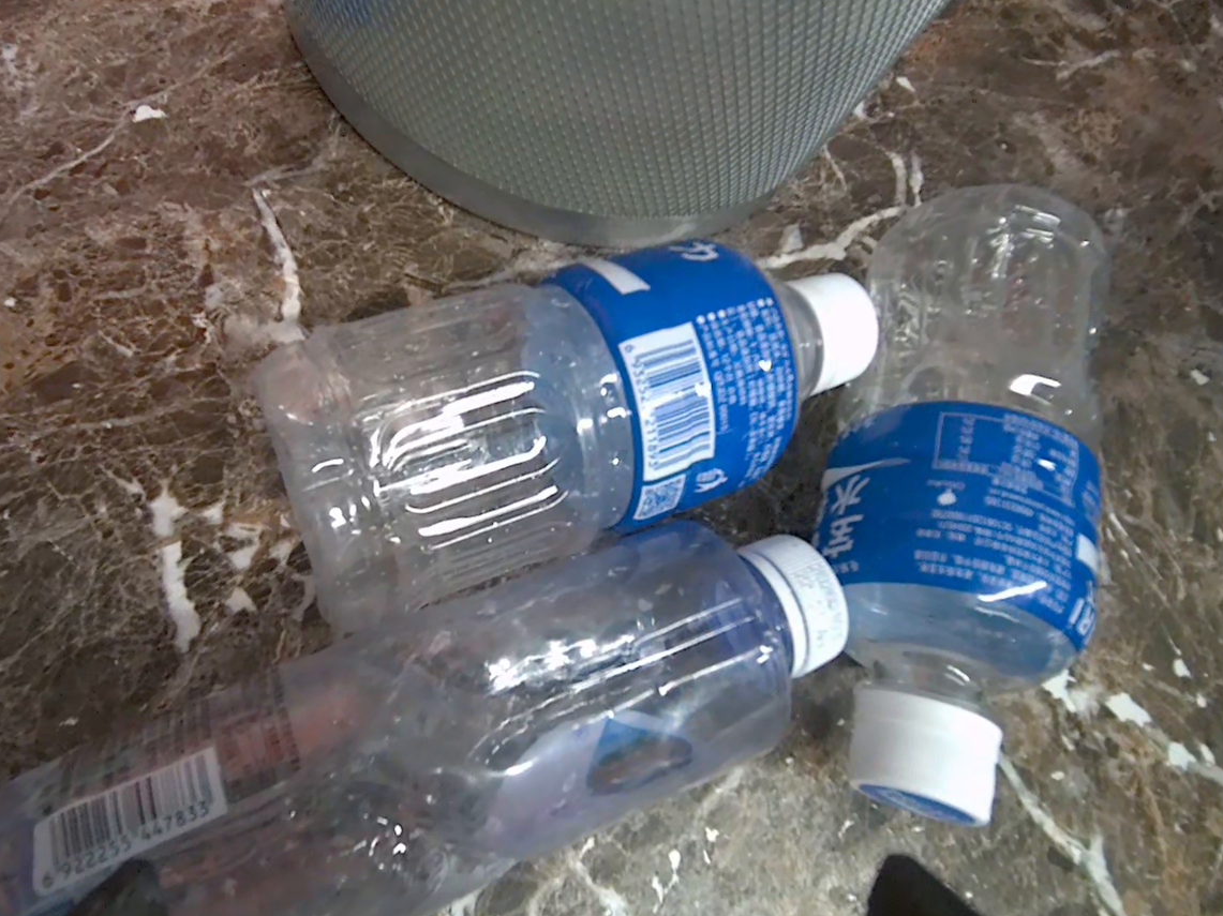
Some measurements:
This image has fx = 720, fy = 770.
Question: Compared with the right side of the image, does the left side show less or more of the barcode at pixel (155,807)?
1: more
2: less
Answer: 1

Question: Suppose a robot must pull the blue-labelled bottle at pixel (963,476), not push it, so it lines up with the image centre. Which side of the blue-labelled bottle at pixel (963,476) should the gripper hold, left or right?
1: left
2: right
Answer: 1

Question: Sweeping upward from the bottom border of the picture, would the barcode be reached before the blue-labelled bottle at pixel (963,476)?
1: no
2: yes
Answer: 2

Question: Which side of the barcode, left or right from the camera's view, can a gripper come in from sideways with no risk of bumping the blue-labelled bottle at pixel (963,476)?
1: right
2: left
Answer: 2

